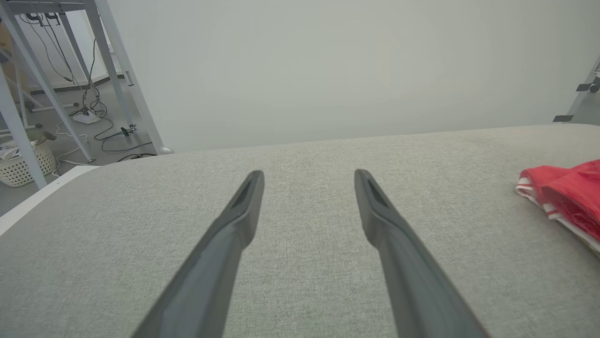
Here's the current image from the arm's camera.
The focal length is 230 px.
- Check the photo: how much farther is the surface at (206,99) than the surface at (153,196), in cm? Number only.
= 28.8
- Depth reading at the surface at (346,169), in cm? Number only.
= 30.6
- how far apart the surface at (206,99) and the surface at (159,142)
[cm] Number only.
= 20.4
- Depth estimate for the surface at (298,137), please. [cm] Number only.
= 63.6
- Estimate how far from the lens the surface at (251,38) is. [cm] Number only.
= 49.4
